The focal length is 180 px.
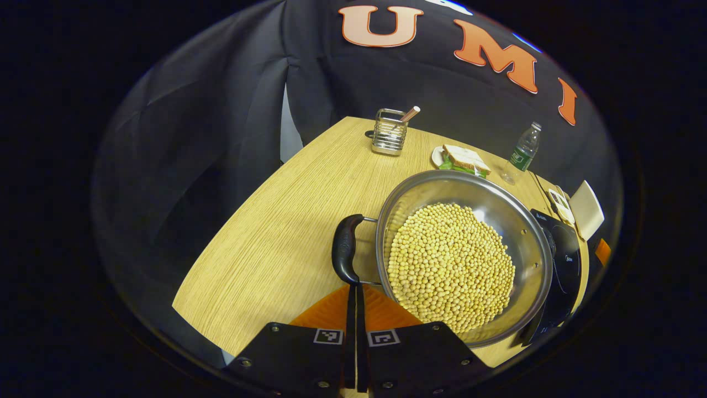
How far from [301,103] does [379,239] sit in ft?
2.24

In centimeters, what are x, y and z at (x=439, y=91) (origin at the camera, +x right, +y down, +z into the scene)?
(30.3, -43.5, 44.2)

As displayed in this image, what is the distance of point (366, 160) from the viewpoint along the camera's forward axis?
1.139ft

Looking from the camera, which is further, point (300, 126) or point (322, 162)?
point (300, 126)

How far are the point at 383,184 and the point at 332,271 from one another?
18.4 centimetres

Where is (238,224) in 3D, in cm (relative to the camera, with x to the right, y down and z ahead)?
(-16.8, 3.9, 21.3)

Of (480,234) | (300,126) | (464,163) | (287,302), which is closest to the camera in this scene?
(287,302)

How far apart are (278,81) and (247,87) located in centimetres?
13.1

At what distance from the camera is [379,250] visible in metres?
0.14

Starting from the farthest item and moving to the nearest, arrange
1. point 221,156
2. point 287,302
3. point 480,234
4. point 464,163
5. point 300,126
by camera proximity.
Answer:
point 300,126
point 221,156
point 464,163
point 480,234
point 287,302

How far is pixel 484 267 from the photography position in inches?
6.91

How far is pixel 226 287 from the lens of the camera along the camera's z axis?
0.475 feet

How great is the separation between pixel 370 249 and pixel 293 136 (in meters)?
0.68

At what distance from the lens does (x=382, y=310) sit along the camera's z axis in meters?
0.09

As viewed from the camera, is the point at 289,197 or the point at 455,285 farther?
the point at 289,197

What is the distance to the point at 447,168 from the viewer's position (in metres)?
0.32

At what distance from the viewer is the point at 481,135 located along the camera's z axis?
0.49 m

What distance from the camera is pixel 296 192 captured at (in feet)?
0.89

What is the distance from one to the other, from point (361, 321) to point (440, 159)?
1.313 ft

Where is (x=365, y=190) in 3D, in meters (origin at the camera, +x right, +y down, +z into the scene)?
(0.020, -0.019, 0.286)

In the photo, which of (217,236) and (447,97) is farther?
(447,97)

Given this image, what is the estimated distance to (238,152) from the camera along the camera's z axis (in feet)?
1.54

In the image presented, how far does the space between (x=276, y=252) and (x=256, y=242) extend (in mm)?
35
